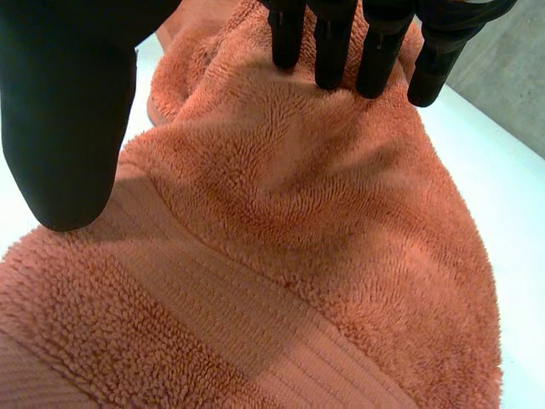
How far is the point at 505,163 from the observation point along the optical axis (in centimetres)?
44.4

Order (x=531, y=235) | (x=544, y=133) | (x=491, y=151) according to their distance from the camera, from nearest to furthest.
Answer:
(x=531, y=235), (x=491, y=151), (x=544, y=133)

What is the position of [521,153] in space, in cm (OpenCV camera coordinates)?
(40.0, -7.6, 52.7)

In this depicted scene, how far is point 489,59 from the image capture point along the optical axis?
0.615m

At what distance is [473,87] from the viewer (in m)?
0.643

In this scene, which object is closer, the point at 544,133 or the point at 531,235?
the point at 531,235

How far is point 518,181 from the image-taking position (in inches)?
16.17

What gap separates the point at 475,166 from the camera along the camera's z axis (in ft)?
1.243

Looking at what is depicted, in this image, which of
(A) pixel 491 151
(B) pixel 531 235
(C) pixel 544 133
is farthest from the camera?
(C) pixel 544 133

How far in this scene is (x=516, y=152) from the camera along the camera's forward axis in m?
0.522

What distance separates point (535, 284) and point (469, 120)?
35.9 centimetres

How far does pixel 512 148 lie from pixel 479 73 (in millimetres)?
194

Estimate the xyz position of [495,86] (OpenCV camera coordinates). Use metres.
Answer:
(0.419, -0.214, 0.616)

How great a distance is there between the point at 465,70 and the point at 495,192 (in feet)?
1.362

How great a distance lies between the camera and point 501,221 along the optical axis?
30.3cm

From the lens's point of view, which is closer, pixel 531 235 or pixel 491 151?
pixel 531 235

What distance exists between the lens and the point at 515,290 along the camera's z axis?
234mm

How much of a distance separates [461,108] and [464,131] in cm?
12.8

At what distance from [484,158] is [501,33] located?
34.1cm

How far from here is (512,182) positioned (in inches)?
15.58

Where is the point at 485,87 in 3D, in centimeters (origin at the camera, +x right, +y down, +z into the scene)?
(40.8, -21.6, 62.7)

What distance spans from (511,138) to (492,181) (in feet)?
0.954
